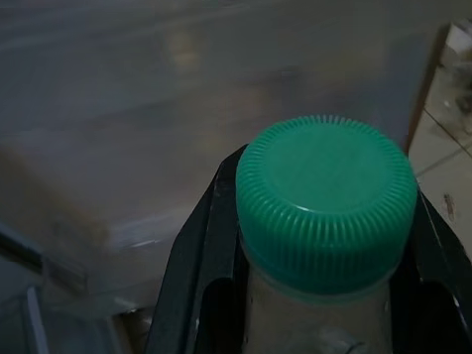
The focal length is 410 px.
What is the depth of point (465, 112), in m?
1.080
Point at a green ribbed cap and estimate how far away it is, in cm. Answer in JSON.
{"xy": [326, 185], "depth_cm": 6.4}
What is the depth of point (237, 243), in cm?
7.0
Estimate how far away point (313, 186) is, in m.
0.064
